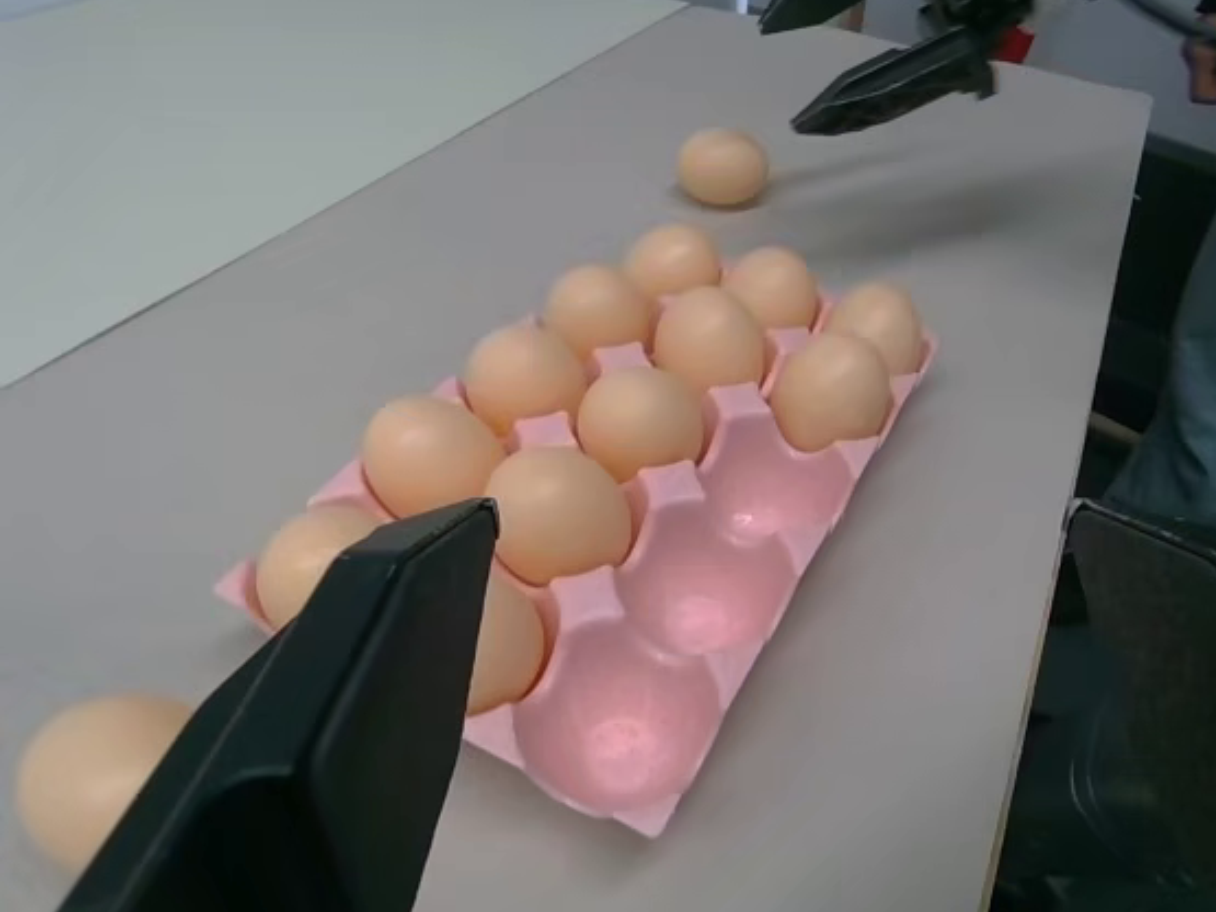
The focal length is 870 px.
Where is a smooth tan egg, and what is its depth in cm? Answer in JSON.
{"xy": [640, 413], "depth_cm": 25.6}
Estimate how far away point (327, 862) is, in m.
0.064
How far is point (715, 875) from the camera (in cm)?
19.4
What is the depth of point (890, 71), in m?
0.347
